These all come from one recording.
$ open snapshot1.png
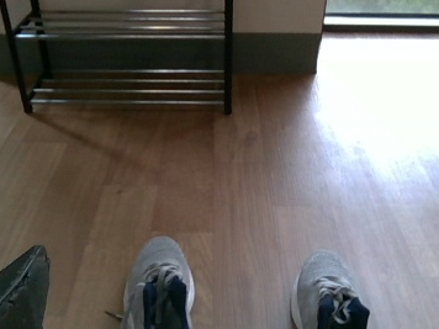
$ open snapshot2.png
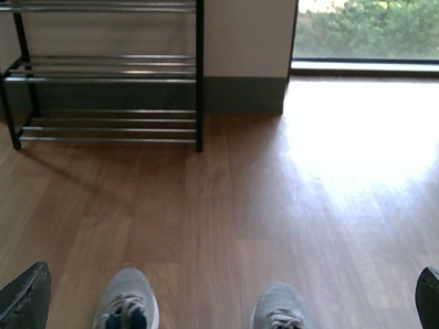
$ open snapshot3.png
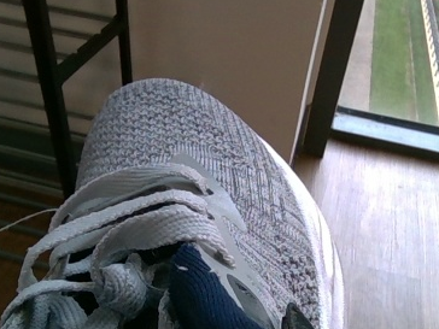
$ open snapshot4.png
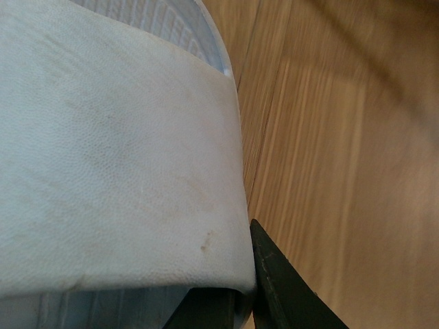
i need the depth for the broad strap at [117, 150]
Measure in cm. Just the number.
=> 5.9
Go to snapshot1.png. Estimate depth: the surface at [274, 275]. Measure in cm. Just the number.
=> 76.6
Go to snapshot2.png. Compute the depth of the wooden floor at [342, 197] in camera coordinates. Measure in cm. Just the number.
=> 100.8
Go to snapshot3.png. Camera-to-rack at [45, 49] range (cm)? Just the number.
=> 51.4
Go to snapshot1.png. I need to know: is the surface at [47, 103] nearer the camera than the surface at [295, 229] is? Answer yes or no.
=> No
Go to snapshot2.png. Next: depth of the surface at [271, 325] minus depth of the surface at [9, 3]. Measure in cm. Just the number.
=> -50.7
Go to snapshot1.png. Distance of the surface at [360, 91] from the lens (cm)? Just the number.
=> 129.3
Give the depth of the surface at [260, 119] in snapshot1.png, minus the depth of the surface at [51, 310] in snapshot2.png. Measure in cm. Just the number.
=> 46.9
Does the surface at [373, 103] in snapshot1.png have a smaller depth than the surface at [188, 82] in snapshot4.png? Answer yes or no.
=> No
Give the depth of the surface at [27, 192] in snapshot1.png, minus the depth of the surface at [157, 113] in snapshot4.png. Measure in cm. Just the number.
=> 85.8
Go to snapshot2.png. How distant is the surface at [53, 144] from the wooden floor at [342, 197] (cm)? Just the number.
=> 75.5
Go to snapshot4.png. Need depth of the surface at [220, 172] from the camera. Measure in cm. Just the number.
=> 7.3
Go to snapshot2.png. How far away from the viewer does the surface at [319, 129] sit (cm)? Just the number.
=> 129.8
